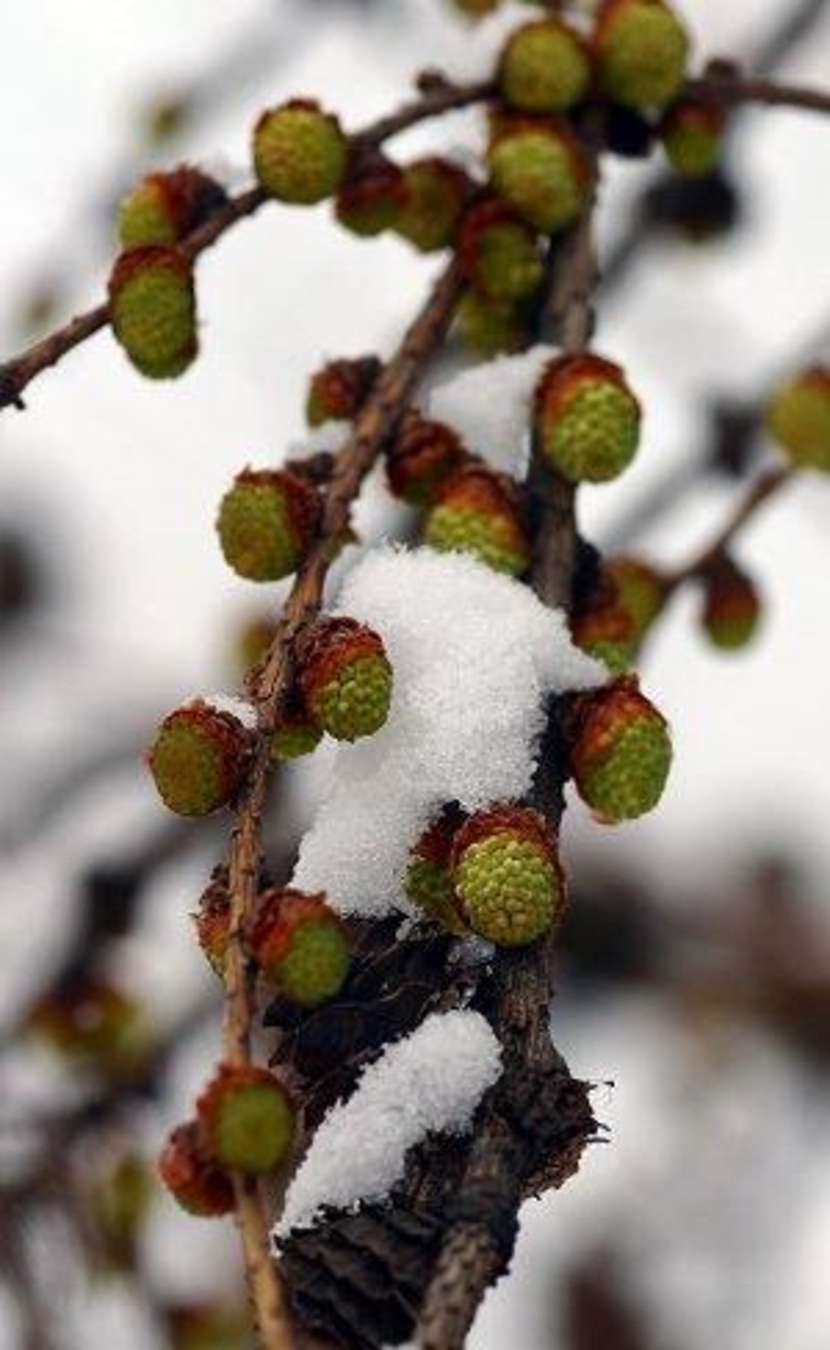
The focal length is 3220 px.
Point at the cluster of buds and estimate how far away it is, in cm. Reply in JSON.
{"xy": [228, 1138], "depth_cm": 11.7}
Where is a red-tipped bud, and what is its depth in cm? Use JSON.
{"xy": [347, 679], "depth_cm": 13.3}
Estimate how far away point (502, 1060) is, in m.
0.124
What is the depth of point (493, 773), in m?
0.136
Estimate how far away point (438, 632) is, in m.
0.143
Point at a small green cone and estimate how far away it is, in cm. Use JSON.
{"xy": [621, 753], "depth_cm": 13.7}
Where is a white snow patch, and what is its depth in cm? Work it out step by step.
Position in the image: (435, 715)
Edge pixels: (344, 911), (502, 576)
Size in pixels = sqrt((502 - 344)^2 + (911 - 576)^2) = 370 px
Physical size: about 1.6 cm
Distance = focal length * physical size / size in pixels = 3220 * 1.6 / 370 = 13.9 cm
